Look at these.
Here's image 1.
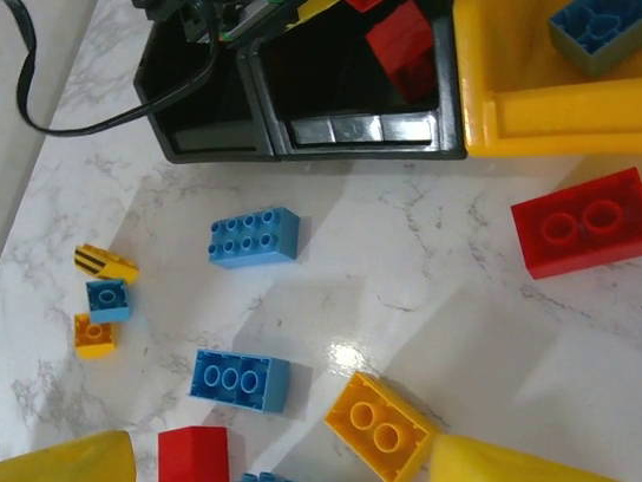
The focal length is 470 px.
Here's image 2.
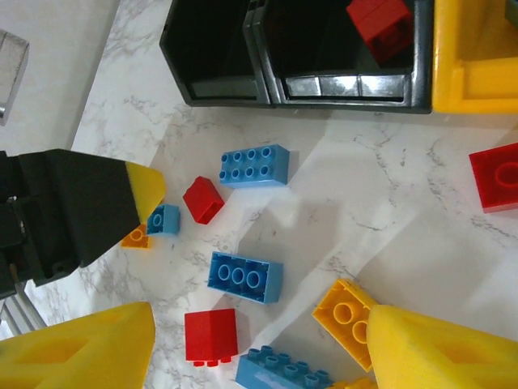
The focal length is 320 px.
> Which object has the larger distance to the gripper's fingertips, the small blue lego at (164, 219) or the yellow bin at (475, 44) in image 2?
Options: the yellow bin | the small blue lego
the small blue lego
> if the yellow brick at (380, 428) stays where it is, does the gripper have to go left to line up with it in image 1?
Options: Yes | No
No
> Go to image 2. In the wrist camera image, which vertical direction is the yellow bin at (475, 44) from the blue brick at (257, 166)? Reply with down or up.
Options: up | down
up
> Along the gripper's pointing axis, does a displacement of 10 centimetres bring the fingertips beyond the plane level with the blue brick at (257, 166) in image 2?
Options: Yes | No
No
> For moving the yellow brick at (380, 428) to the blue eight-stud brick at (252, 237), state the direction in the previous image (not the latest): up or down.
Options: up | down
up
